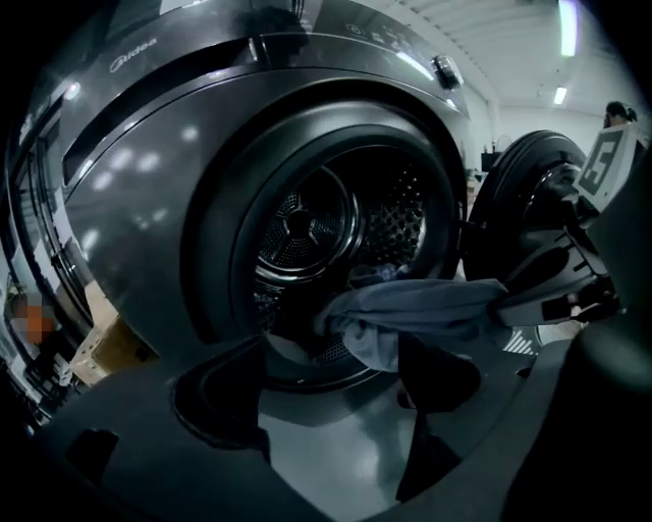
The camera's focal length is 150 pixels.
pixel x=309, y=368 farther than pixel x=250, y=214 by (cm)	11.8
